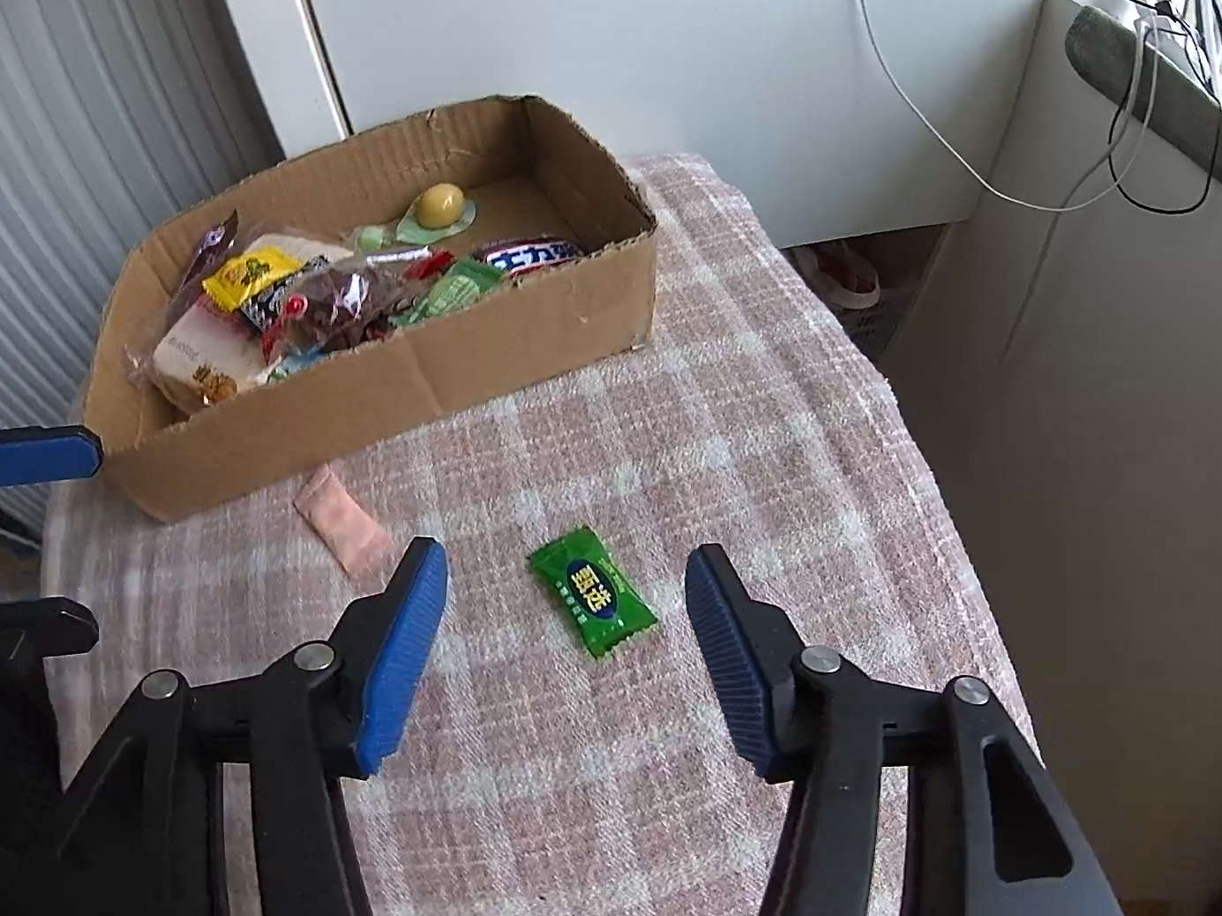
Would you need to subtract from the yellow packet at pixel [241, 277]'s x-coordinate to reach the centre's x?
No

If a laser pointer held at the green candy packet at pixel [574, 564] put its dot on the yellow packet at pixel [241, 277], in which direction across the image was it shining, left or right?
Left

